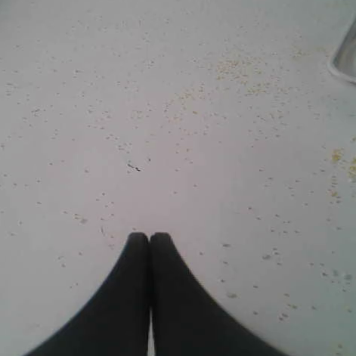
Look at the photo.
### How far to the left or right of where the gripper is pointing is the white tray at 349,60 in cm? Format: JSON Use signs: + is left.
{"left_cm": -23.6}

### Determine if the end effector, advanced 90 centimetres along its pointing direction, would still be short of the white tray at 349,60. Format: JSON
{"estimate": false}

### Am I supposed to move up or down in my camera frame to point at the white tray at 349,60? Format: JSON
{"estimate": "up"}

